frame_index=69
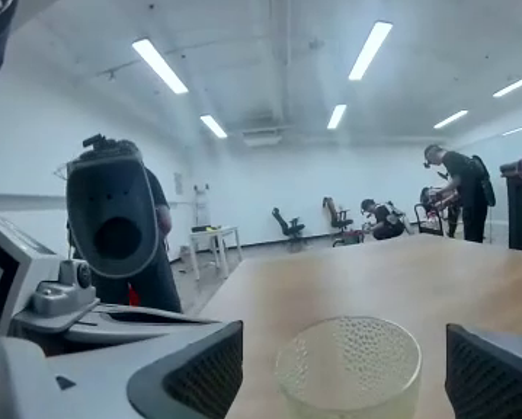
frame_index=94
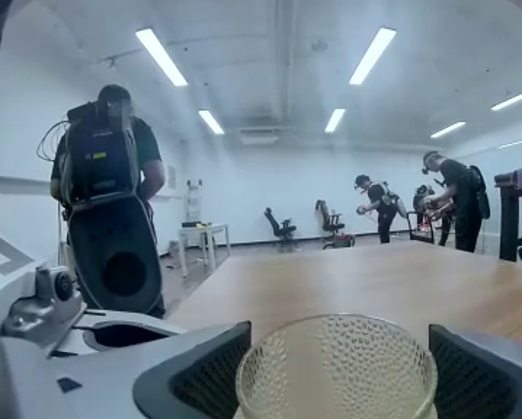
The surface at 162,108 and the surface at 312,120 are 3.55 meters apart.
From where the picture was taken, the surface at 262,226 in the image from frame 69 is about 6.22 meters away.
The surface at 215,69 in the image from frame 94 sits 3.64 meters from the camera.
